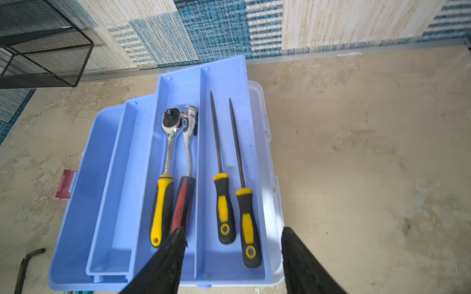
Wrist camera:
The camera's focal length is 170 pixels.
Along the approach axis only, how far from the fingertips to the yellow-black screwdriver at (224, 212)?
approx. 5.1 centimetres
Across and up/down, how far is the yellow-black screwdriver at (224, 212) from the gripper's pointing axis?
left 0.6 centimetres, down 3.6 centimetres
